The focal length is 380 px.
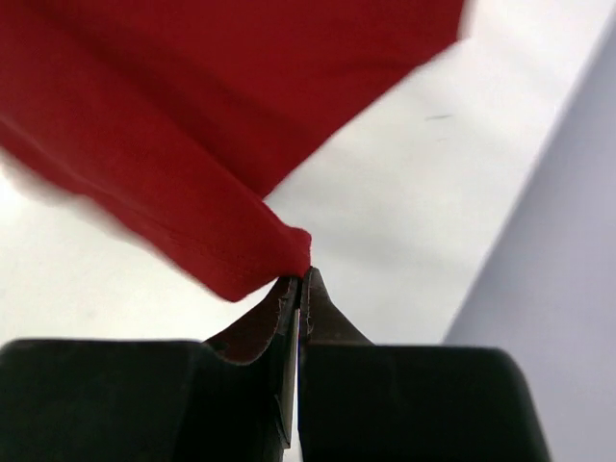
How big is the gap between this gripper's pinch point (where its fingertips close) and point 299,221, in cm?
12.8

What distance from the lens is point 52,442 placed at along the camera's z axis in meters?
0.029

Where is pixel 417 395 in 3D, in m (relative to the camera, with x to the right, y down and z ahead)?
(0.008, 0.014, 0.031)

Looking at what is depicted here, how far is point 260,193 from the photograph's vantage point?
10.07 inches

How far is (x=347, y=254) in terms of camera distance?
30.1 cm

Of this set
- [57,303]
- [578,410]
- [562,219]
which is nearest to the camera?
[57,303]

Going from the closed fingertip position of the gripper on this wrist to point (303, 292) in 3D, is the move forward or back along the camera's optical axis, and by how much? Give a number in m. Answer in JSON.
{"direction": "back", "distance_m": 0.036}

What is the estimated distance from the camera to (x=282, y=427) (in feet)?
0.218

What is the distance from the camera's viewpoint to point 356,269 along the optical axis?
0.308 metres

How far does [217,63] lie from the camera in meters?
0.218

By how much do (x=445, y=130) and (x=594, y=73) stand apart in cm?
18.3

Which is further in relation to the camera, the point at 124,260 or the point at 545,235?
the point at 545,235

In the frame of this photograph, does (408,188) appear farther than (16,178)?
Yes

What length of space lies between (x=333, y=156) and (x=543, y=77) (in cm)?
20.2

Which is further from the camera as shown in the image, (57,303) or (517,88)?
(517,88)

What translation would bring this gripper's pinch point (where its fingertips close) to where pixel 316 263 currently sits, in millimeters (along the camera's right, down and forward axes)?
(6, 8, 143)

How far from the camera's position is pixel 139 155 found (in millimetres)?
211

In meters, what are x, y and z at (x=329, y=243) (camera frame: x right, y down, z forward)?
(0.011, 0.011, 0.291)

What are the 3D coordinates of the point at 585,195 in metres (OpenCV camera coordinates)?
(0.243, -0.030, 0.338)

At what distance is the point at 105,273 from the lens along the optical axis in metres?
0.235

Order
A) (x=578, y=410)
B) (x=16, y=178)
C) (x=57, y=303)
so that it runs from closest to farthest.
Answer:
(x=16, y=178), (x=57, y=303), (x=578, y=410)

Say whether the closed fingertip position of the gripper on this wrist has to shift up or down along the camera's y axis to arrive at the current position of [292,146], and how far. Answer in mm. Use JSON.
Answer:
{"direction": "up", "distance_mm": 74}

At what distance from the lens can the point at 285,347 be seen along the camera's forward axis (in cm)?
7.3

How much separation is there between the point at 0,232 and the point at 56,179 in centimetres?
4.2

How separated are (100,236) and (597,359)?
1.222 feet

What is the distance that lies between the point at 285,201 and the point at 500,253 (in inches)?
9.58

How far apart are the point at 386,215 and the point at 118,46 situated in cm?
20.9
